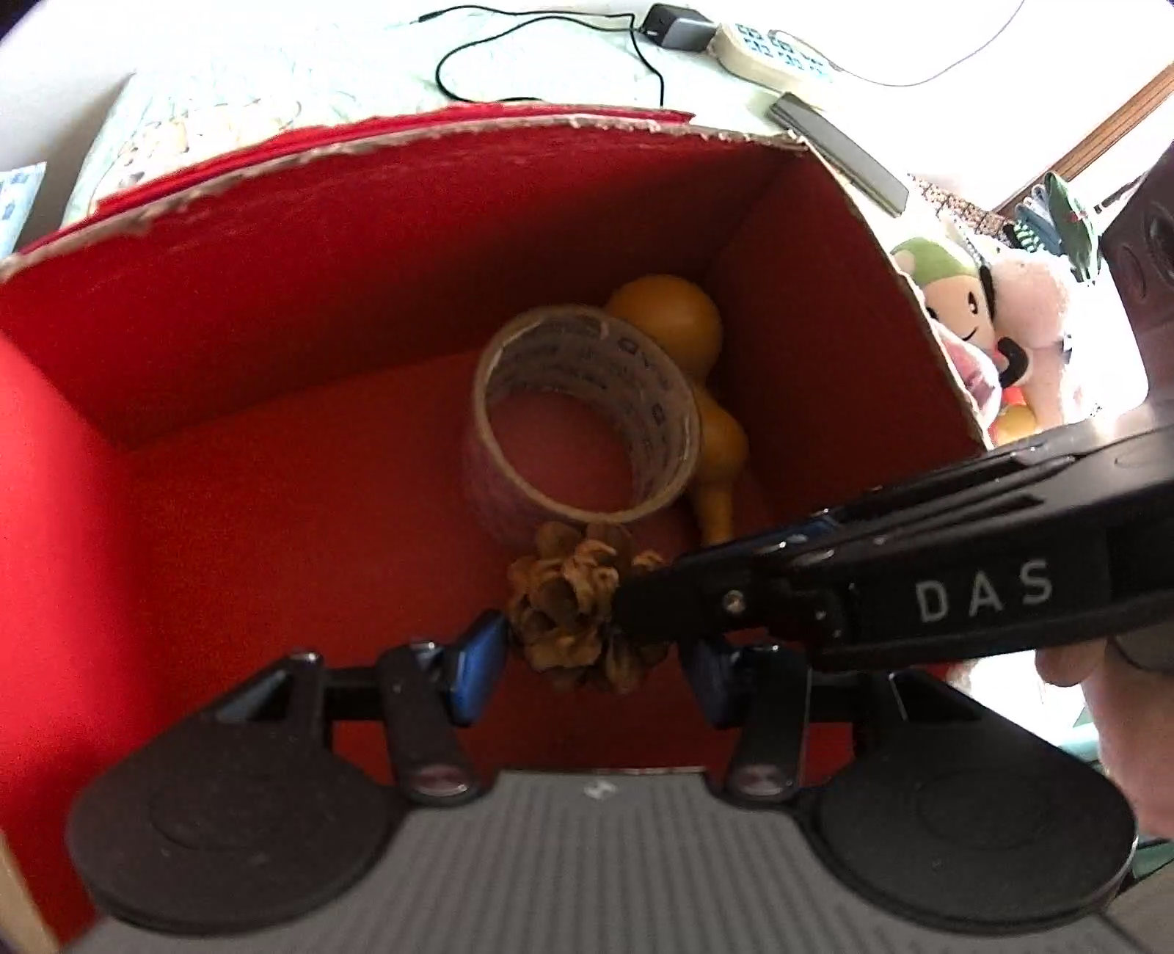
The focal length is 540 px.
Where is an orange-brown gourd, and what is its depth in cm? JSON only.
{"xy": [670, 310], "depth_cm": 20.0}
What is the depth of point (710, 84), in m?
0.375
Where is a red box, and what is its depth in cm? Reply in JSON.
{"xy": [238, 362], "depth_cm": 15.3}
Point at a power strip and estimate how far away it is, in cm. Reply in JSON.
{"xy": [768, 57], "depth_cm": 38.6}
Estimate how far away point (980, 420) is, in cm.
15.3
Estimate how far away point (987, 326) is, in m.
0.255
